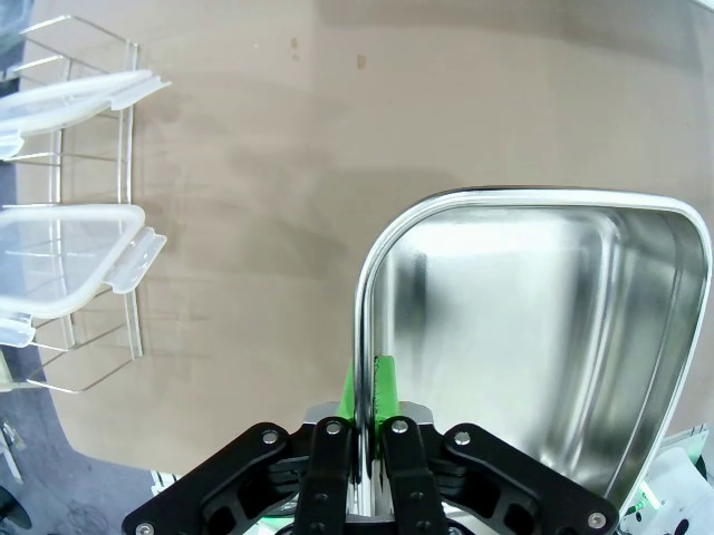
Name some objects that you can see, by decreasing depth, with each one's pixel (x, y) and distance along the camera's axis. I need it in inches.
1. clear plastic lid: [54, 260], 13.1 in
2. metal wire rack: [46, 64], 11.5 in

